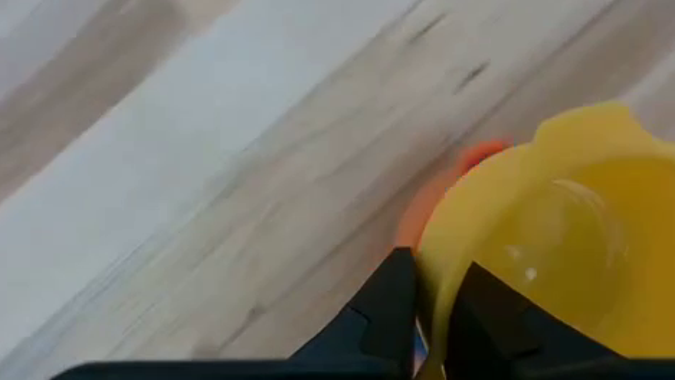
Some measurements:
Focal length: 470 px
Compared with the surface at (x=507, y=294), the surface at (x=233, y=264) is farther from the lens by 0.11 m.
The estimated distance from the surface at (x=233, y=264) to the surface at (x=397, y=169) is 0.08 m.
Relative to the camera, the surface at (x=349, y=28) sits at a depth of 0.18 m.
The surface at (x=42, y=248) has a depth from the camera of 0.18 m.
In camera coordinates, the surface at (x=61, y=45) has a depth of 0.18 m.
The picture puts the surface at (x=651, y=105) at a depth of 0.19 m.
The estimated depth of the surface at (x=397, y=169) from the camera is 0.19 m.
